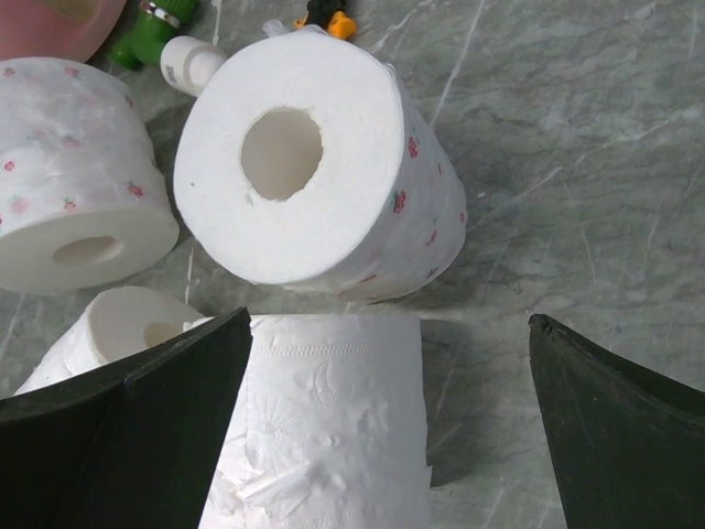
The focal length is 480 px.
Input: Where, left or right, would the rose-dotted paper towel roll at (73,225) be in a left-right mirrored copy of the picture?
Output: right
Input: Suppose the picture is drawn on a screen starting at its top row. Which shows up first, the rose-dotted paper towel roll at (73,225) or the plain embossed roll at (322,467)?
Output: the rose-dotted paper towel roll
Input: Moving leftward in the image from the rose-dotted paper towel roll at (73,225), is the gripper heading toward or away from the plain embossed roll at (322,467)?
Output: away from
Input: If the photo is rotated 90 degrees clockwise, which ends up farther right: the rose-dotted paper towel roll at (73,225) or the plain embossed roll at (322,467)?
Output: the rose-dotted paper towel roll
